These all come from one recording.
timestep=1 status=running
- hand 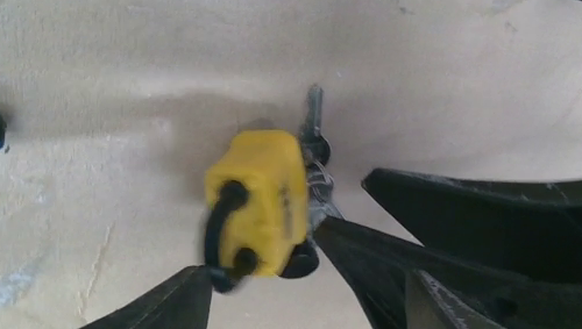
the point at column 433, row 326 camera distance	11 cm.
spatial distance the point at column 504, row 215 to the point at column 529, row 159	13 cm.
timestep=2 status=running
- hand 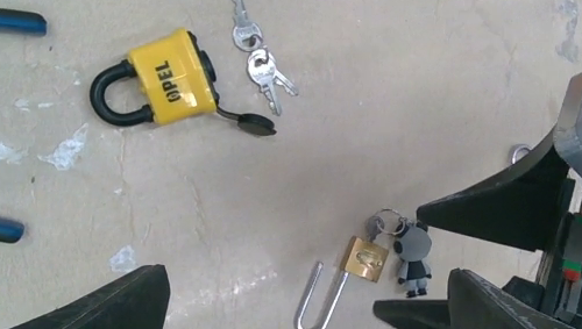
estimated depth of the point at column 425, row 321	25 cm.
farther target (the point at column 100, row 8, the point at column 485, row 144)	The point at column 485, row 144.
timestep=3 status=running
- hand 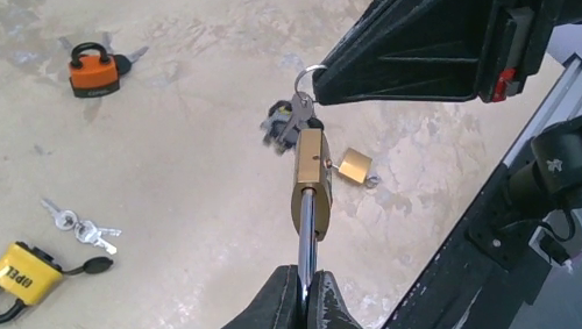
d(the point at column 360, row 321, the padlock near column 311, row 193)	39 cm.
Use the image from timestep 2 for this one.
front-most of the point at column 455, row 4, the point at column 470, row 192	The point at column 470, row 192.
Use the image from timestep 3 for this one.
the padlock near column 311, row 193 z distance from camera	15 cm.
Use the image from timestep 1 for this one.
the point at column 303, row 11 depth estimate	19 cm.
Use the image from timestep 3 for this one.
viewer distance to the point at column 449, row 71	24 cm.
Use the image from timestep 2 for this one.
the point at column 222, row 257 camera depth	33 cm.
